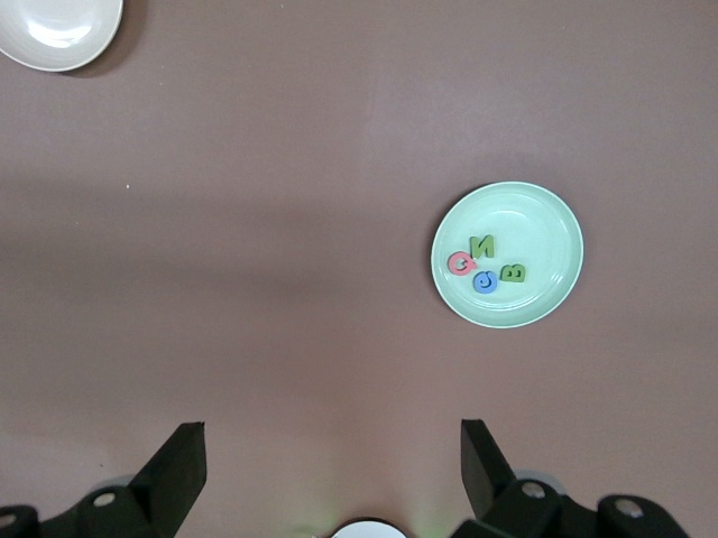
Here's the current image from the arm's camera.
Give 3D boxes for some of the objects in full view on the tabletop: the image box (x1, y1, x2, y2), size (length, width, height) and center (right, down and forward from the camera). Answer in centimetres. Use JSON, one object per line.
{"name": "mint green plate", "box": [431, 182, 583, 328], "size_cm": [19.5, 19.1, 1.7], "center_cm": [19.8, -1.7, 58.2]}

